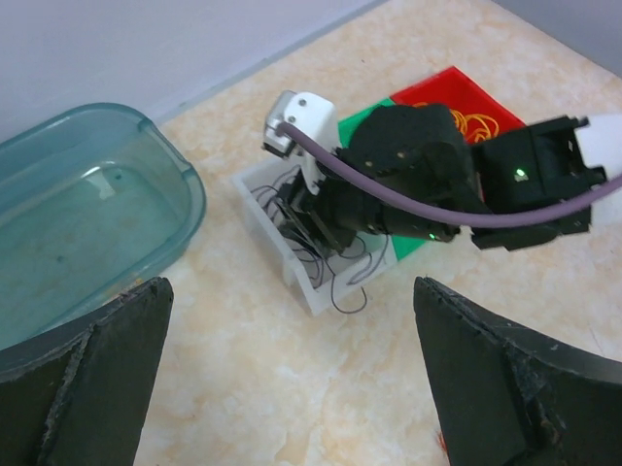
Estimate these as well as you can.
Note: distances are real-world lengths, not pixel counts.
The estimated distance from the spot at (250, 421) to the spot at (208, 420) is 4 cm.
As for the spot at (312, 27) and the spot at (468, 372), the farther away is the spot at (312, 27).
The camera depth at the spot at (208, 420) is 43 cm.
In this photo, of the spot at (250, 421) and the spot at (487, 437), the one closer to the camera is the spot at (487, 437).
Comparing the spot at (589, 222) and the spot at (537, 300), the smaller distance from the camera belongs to the spot at (589, 222).
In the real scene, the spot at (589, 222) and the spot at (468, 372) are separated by 24 cm, point to point.
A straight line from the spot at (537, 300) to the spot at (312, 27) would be 56 cm long.
